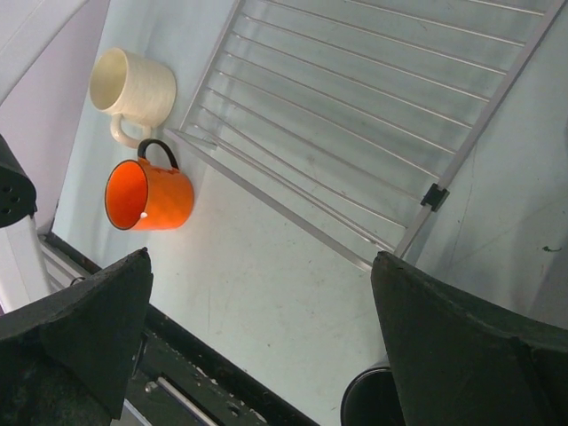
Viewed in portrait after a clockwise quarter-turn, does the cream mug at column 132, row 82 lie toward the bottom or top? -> Top
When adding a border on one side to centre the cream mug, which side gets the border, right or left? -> Left
